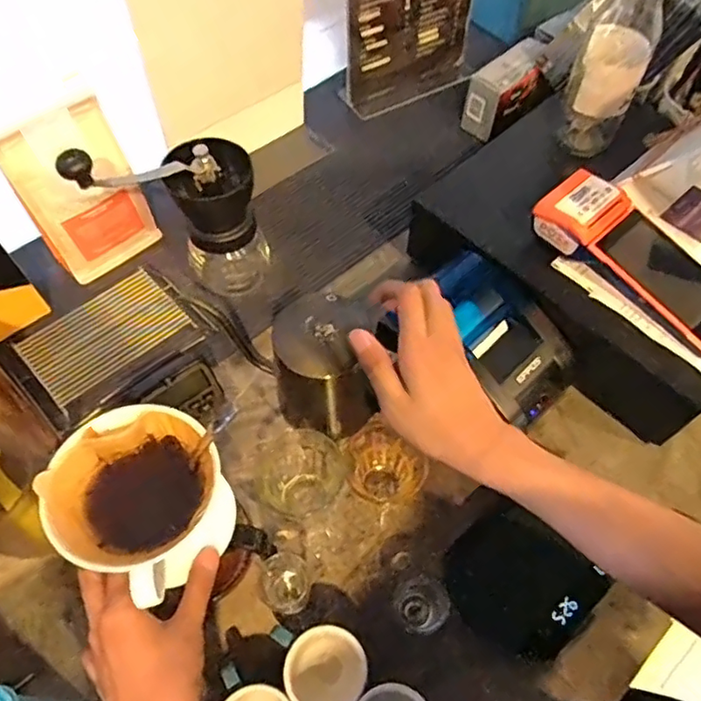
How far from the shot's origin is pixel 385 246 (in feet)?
2.351

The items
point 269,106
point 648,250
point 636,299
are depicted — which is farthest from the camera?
point 269,106

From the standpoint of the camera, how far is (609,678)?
0.481m

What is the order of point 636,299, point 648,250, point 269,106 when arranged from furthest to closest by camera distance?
point 269,106, point 648,250, point 636,299

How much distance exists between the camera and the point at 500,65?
765 millimetres

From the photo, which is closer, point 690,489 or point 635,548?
point 635,548

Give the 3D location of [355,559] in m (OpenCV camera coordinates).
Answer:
(0.005, 0.197, 0.535)

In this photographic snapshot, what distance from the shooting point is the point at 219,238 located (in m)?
0.614

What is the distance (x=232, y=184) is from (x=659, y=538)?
0.487 m

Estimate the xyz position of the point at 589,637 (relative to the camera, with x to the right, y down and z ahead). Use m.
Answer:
(0.215, 0.258, 0.499)

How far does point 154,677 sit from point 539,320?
442mm

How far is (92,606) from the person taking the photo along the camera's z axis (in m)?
0.402

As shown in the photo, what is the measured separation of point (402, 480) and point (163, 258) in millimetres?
414

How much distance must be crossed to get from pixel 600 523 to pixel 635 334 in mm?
231

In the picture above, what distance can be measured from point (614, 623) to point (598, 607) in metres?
0.018

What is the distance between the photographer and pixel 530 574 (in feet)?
1.723

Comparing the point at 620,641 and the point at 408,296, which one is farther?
the point at 620,641

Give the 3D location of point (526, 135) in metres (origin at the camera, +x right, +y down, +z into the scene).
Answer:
(0.214, -0.259, 0.705)

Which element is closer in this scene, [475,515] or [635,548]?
[635,548]

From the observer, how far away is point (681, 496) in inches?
21.79

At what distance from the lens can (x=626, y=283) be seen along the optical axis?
1.777 feet

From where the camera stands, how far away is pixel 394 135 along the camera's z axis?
2.901 feet

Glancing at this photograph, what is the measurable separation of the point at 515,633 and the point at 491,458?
21.4 cm
